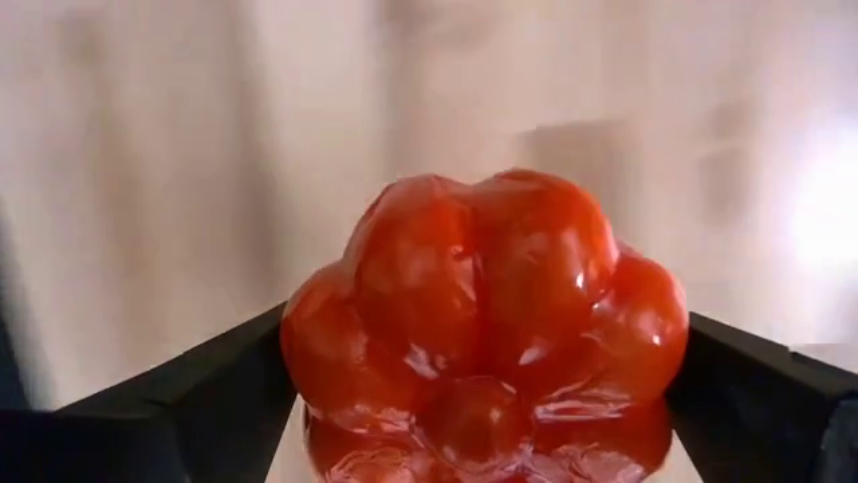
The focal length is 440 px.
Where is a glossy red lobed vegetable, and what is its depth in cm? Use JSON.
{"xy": [484, 309], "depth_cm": 6.8}
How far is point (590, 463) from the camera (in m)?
0.075
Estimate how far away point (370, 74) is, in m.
0.150
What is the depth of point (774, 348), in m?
0.077
